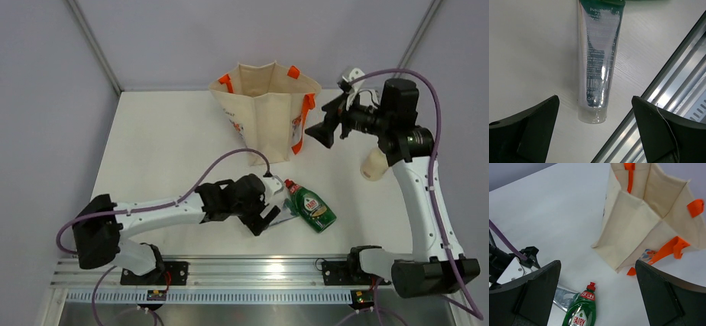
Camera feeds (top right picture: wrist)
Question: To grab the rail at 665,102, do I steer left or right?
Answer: right

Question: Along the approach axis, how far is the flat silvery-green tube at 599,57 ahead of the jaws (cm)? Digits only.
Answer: 7.6

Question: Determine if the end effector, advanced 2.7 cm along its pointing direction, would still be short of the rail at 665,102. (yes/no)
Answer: yes

